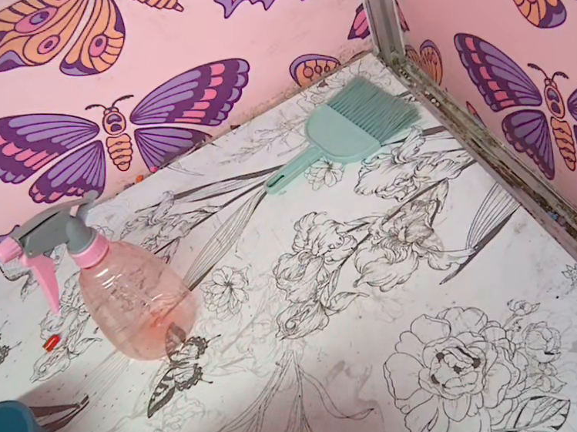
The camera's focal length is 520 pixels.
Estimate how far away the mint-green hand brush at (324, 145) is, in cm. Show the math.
Actual size ≈ 18.9 cm
Edges: (267, 191), (391, 94)
Size in pixels = √((391 − 267)² + (191 − 94)²) = 157 px
Distance = focal length × actual size / size in pixels = 520 × 18.9 / 157 = 62.6 cm
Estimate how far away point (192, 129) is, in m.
0.745
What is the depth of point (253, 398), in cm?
45.9
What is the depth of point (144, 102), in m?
0.699
